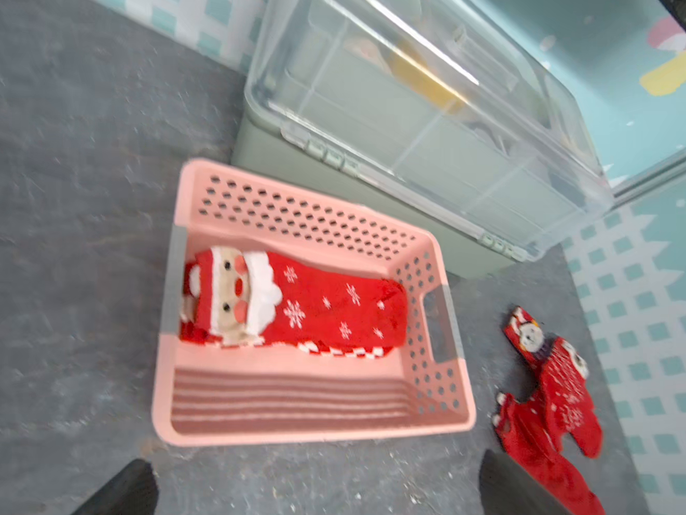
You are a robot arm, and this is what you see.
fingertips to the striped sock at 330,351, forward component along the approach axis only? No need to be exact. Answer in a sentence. In the pointing direction, the distance still to close between the jaws and the striped sock at 330,351 is 24 centimetres.
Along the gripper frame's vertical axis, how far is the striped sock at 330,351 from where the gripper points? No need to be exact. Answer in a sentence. The TCP, moving up or down in the end effector's frame to center on the striped sock at 330,351, needs to go 14 centimetres down.
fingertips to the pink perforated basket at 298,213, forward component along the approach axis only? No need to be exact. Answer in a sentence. In the pointing direction, the distance still to close between the jaws and the pink perforated basket at 298,213 is 29 centimetres.
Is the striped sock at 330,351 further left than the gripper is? no
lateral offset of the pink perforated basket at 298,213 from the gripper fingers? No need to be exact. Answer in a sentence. To be in line with the pink perforated basket at 298,213, the fingertips should slide 2 centimetres to the left.
